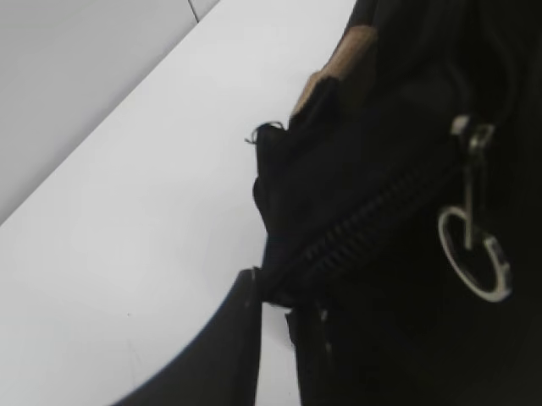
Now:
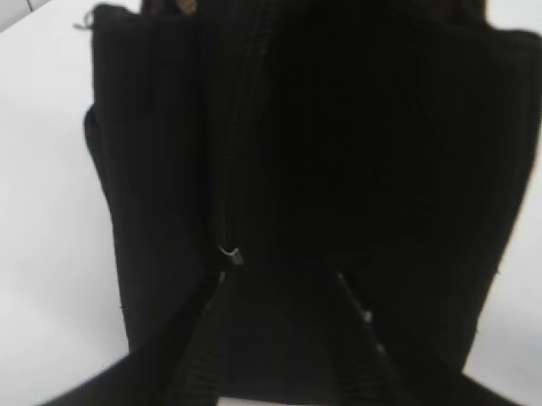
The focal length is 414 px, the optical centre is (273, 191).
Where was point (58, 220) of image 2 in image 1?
[242, 206]
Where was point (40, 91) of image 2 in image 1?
[213, 99]
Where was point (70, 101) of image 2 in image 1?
[238, 105]
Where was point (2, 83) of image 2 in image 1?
[184, 96]
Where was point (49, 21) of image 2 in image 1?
[212, 36]
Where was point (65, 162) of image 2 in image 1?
[240, 158]
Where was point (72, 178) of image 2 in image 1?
[247, 170]
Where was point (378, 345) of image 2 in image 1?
on the gripper
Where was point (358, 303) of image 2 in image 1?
on the gripper
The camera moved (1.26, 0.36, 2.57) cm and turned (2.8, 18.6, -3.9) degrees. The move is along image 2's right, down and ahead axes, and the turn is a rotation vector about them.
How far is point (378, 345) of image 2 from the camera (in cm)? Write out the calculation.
In image 1: it moves with the camera, so can't triangulate
Depth ≈ 8.1 cm
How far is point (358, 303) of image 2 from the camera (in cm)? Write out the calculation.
In image 1: it moves with the camera, so can't triangulate
Depth ≈ 9.7 cm
